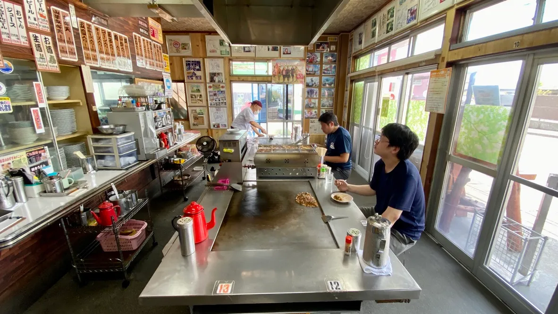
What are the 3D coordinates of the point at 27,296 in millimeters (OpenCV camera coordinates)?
(-2137, 1184, 1919)

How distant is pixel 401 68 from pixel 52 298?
474cm

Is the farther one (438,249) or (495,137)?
(438,249)

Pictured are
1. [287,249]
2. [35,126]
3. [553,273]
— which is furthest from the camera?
[35,126]

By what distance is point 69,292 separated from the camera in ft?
6.74

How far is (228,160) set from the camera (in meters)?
2.08

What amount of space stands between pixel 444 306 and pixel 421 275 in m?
0.33

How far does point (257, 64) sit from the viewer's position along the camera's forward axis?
559 centimetres

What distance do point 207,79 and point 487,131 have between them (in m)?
5.34

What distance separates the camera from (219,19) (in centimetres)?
147

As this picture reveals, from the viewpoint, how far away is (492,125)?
2.05m

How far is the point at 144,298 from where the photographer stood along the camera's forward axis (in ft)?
3.23

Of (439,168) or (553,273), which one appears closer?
(553,273)

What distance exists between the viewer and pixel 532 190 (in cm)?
175

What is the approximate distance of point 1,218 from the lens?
5.04 ft

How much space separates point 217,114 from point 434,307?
5450 mm

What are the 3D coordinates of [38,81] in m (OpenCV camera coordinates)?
(-2.18, -0.68, 2.04)

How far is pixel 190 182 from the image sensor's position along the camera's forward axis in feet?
13.8

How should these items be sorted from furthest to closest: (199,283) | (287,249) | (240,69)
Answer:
1. (240,69)
2. (287,249)
3. (199,283)

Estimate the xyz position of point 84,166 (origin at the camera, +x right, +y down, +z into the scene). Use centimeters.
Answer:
(-212, 10, 247)

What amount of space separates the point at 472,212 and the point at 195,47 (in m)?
5.94

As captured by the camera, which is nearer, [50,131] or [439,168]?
[50,131]

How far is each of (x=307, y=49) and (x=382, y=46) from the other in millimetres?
2014
